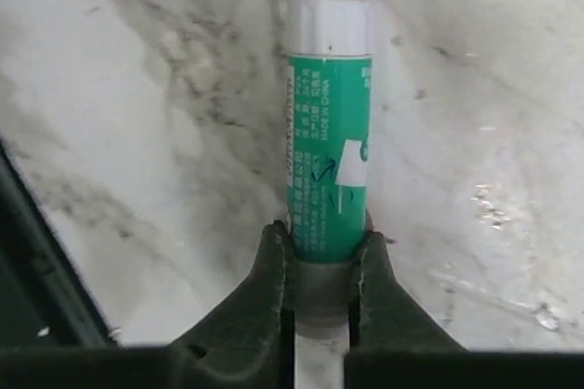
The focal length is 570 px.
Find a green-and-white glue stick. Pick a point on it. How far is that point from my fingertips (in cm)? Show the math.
Where the fingertips would meet: at (337, 245), depth ≈ 14.9 cm
Green-and-white glue stick: at (331, 31), depth ≈ 12.2 cm
Ahead = object depth − fingertip depth = 12.2 − 14.9 = -2.7 cm
Right of the fingertips ≈ 0.0 cm
Down from the fingertips ≈ -4.9 cm
Straight-line distance = √(ahead² + right² + down²) = √((-2.7)² + 0.0² + (-4.9)²) = 5.6 cm
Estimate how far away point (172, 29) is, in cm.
13.8
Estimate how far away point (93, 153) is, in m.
0.145
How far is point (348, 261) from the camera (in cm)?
13.6
